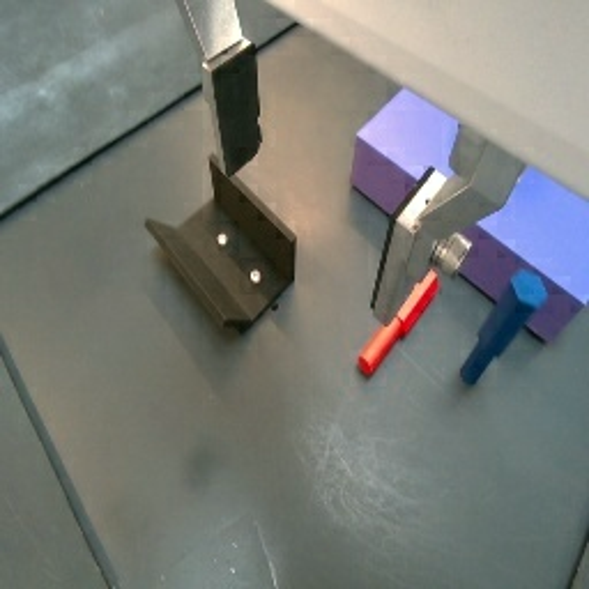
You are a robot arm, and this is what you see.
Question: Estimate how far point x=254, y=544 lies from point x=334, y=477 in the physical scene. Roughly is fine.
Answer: ~70 millimetres.

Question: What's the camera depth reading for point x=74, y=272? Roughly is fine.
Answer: ~362 millimetres.

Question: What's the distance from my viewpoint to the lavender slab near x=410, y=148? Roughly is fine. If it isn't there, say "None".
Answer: ~363 millimetres.

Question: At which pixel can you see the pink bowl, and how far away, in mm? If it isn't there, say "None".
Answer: None

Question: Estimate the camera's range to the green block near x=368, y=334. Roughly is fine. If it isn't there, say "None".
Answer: None

